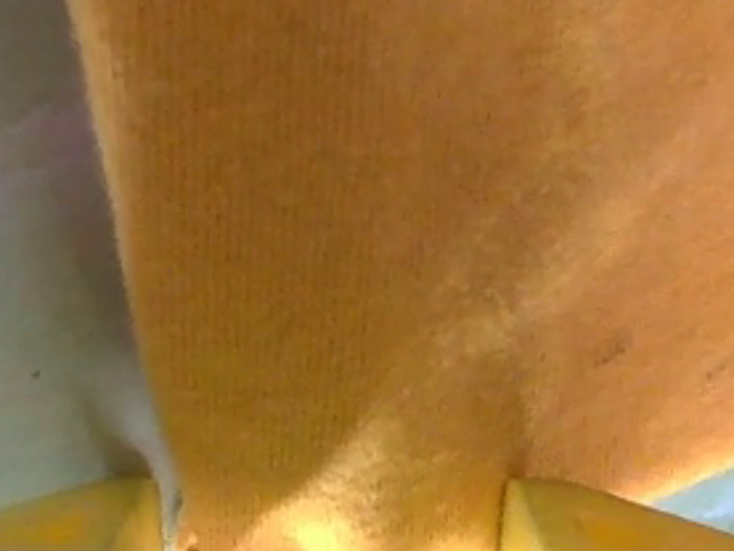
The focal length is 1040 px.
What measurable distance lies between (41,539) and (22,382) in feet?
0.038

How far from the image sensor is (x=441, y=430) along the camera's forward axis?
100 millimetres

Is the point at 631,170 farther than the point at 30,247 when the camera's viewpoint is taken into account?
Yes

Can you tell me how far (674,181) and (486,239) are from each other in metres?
0.023

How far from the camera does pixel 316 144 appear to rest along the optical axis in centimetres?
7.7

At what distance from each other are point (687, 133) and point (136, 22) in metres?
0.057

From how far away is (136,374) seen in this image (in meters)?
0.086

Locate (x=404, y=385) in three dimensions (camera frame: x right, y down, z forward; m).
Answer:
(0.003, 0.009, 0.094)

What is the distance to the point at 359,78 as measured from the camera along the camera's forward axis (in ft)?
0.250

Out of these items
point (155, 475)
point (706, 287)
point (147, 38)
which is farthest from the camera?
point (706, 287)

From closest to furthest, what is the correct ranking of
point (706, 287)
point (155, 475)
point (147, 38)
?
point (147, 38) → point (155, 475) → point (706, 287)

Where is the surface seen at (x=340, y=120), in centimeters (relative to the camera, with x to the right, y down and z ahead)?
(-0.2, -1.2, 7.7)

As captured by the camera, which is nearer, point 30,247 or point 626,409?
point 30,247

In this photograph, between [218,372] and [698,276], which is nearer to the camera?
[218,372]

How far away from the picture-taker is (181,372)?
0.084 m

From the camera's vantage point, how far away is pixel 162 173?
0.242 ft

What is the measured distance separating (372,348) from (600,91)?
30 millimetres

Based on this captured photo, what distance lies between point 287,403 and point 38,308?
23 millimetres

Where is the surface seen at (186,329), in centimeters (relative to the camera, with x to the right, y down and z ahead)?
(-1.4, 0.4, 8.2)

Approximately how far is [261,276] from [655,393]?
5.5 centimetres

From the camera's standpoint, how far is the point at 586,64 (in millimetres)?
89

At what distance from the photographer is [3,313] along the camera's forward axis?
76 mm

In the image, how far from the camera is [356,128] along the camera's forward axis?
0.257 feet
